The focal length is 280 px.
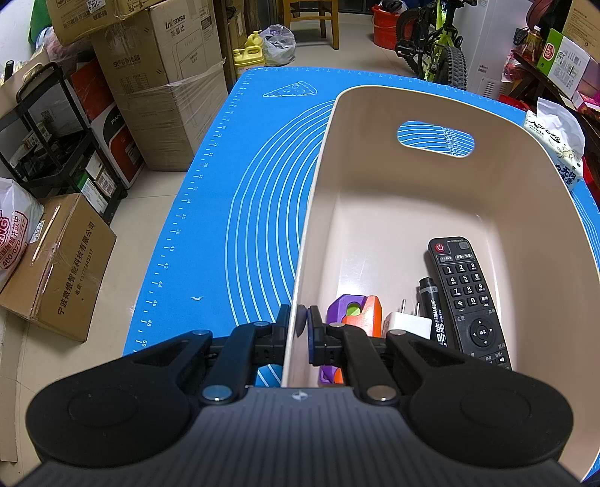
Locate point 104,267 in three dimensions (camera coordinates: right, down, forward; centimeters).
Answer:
(-64.1, 7.4, 74.1)

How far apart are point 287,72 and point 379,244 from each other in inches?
15.27

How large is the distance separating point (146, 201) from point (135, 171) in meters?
0.170

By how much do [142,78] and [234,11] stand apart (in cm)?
66.1

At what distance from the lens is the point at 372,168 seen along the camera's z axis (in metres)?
0.269

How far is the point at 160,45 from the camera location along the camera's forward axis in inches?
21.15

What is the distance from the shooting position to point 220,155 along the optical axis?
330 millimetres

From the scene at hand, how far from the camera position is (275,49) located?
4.311ft

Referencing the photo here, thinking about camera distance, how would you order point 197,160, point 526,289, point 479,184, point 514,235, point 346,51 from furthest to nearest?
point 346,51, point 197,160, point 479,184, point 514,235, point 526,289

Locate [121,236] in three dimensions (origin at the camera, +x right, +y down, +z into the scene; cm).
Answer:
(-62.0, -2.7, 82.1)

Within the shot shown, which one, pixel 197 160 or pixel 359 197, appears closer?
pixel 359 197

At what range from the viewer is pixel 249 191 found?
0.976 ft

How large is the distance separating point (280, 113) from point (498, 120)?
11.42 inches

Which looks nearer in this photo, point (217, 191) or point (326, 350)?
point (326, 350)

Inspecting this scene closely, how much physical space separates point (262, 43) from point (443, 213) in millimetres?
1540

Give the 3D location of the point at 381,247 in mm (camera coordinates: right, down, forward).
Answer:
(76, 3, 258)

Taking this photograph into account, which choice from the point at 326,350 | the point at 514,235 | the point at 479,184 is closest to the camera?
the point at 326,350

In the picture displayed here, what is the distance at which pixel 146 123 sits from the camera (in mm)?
771

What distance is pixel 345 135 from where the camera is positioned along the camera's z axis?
22.6 cm

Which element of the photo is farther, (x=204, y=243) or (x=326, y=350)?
(x=204, y=243)

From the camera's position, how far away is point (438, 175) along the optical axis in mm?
261

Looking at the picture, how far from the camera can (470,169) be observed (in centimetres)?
24.5

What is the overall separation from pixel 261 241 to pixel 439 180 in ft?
0.637
